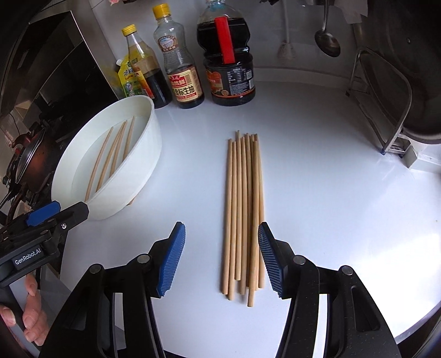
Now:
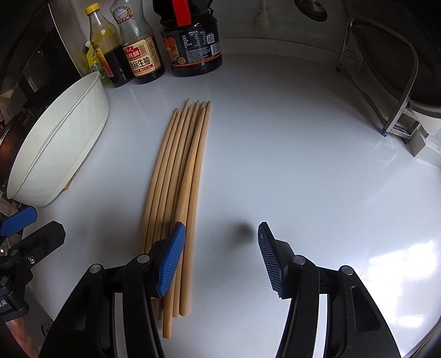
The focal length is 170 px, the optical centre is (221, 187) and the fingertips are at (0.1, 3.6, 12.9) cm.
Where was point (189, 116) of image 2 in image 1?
[244, 147]
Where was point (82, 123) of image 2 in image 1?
[149, 147]
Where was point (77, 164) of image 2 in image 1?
[143, 183]
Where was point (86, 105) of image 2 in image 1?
[151, 130]
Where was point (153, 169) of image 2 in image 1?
[220, 192]
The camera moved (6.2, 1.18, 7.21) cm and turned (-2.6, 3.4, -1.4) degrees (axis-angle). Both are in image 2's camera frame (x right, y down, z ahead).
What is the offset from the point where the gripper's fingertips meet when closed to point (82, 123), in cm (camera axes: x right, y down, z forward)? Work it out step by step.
Match in image 1: (149, 147)
Lens distortion: too large to triangulate
Estimated depth: about 15.6 cm
Right of the camera: about -18.5 cm
Down from the camera: about -8.6 cm
From the fingertips = (right, down, depth) - fingertips = (-18.5, -8.6, 15.6) - (0.1, 3.6, 12.9) = (-18.6, -12.2, 2.7) cm
Is that point where the fingertips would close? no
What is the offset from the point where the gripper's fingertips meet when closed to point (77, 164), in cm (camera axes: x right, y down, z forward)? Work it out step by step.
Match in image 1: (143, 183)
Lens distortion: too large to triangulate
Estimated depth: about 17.2 cm
Right of the camera: about -20.2 cm
Down from the camera: about -3.3 cm
From the fingertips = (right, down, depth) - fingertips = (-20.2, -3.3, 17.2) - (0.1, 3.6, 12.9) = (-20.3, -6.9, 4.3) cm
Is that point where the fingertips would close? no
